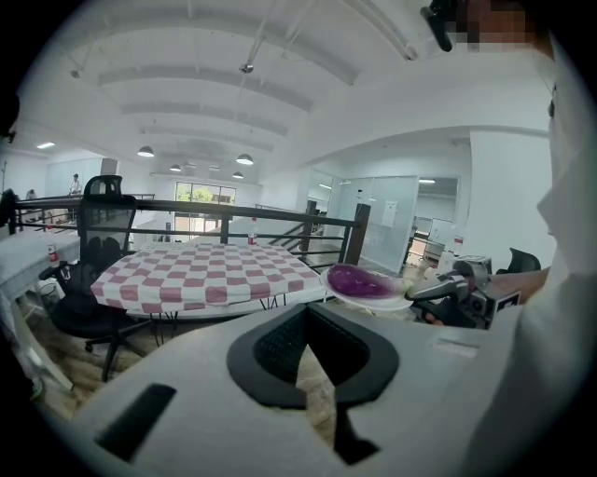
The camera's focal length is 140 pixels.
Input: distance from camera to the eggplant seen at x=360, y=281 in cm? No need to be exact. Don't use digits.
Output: nineteen centimetres
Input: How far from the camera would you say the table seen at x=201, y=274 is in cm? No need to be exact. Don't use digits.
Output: fifty-six centimetres
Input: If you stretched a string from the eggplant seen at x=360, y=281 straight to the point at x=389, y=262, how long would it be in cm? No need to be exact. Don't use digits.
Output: three hundred ninety-four centimetres
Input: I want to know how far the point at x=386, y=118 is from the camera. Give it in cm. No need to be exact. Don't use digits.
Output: one hundred forty-four centimetres
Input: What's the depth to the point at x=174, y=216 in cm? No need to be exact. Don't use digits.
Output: four hundred seventy-two centimetres
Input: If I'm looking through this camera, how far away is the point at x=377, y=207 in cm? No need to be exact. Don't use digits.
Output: three hundred seventy-one centimetres
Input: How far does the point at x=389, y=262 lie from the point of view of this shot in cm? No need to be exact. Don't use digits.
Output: three hundred thirty-nine centimetres
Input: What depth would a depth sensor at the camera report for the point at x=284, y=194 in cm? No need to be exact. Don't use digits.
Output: four hundred forty-nine centimetres
